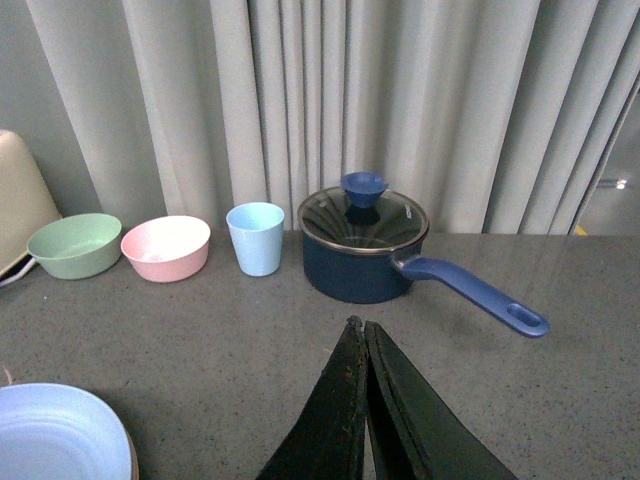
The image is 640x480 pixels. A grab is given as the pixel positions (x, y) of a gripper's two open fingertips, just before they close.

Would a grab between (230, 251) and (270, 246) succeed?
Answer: No

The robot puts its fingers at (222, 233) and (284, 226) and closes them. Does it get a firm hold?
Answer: No

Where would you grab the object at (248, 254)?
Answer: [[226, 247], [288, 245]]

